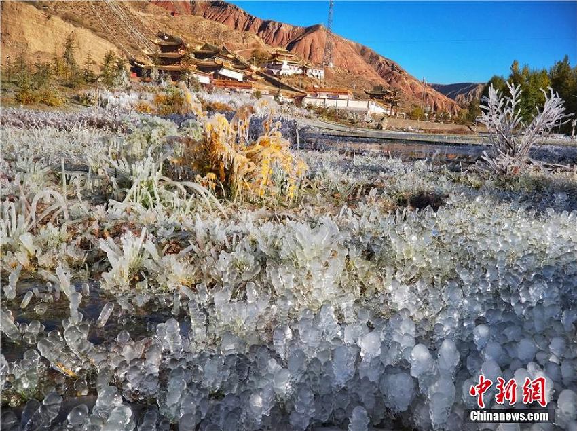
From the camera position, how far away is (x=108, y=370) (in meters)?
1.00

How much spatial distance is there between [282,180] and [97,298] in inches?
83.4

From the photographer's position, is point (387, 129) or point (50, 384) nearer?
point (50, 384)

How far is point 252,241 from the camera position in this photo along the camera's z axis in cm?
212

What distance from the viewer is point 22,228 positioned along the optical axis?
1946mm

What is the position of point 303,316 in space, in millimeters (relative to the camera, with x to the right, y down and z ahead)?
(42, 290, 1130)

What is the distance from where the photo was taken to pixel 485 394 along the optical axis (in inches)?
32.5

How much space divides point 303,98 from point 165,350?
152 ft

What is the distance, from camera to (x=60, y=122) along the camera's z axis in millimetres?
7422

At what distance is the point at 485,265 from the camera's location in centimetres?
178

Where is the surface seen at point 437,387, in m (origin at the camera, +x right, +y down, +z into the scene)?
(0.29, 0.34, 0.78)

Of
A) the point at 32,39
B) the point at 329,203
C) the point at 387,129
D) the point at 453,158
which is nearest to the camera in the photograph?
the point at 329,203

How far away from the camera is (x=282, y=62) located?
3012 inches

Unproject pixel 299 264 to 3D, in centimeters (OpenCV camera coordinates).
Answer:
(4, 21, 166)

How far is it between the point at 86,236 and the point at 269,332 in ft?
4.44

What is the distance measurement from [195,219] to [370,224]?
1062 millimetres

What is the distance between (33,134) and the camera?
5523 millimetres

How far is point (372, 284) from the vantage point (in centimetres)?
172

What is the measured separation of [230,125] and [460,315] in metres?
2.30

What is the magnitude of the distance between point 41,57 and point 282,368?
159ft

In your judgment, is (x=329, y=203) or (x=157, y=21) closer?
(x=329, y=203)

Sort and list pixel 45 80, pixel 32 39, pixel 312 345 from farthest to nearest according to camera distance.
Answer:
pixel 32 39
pixel 45 80
pixel 312 345

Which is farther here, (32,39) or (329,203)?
(32,39)
